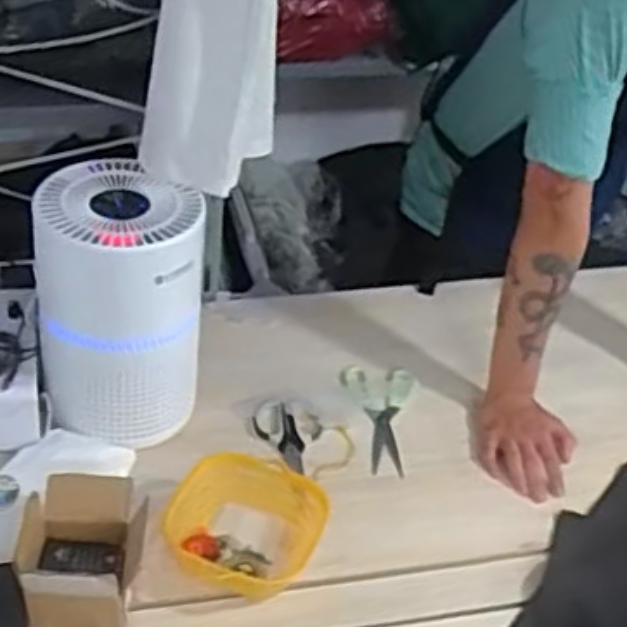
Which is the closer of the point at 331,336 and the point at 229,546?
the point at 229,546

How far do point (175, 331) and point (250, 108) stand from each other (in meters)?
0.270

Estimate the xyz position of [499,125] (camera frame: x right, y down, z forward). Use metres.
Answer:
(0.261, -0.265, 1.458)

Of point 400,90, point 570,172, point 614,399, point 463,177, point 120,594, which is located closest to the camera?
point 120,594

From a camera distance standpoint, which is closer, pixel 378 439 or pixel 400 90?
pixel 378 439

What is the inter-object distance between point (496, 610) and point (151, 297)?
0.523 m

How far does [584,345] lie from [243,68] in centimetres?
66.4

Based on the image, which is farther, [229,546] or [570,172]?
[570,172]

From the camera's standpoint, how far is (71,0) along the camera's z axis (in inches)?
44.02

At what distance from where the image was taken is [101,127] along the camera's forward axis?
4.025ft

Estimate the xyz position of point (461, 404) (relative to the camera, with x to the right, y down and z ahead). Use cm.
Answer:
(19.9, 12.5, 133.7)

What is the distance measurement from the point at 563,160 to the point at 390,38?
1051mm

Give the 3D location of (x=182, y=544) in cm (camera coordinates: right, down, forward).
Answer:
(-14.3, 25.5, 104.2)

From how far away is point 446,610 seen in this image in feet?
3.547

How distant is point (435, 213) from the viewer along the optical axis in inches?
62.88

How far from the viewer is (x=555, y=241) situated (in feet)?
4.088

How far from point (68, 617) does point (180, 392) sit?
0.314 meters

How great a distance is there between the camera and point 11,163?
1.271m

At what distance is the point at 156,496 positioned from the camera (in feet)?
3.781

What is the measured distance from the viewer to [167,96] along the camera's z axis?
1.201m

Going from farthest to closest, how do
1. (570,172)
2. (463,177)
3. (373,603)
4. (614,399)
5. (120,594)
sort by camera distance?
(463,177) → (614,399) → (570,172) → (373,603) → (120,594)

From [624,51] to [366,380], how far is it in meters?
0.506

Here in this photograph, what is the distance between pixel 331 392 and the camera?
1.318 metres
